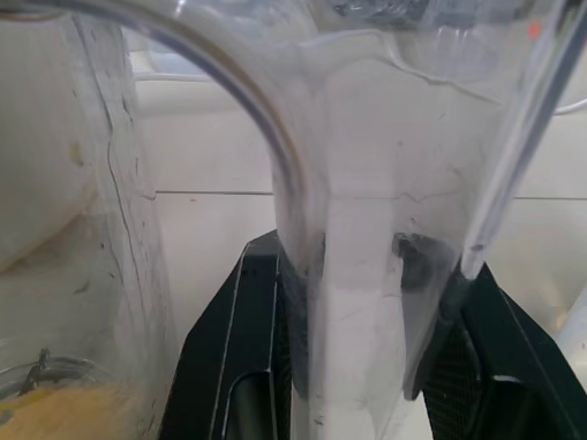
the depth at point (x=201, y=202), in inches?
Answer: 9.2 in, roughly.
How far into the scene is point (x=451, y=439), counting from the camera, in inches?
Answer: That's 2.7 in.
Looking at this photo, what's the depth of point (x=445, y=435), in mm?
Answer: It's roughly 71 mm from the lens.
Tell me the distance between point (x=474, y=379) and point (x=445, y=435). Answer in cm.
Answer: About 1.5 cm.
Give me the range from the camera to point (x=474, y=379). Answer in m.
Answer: Approximately 0.062 m.
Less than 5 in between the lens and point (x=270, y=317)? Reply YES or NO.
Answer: YES.
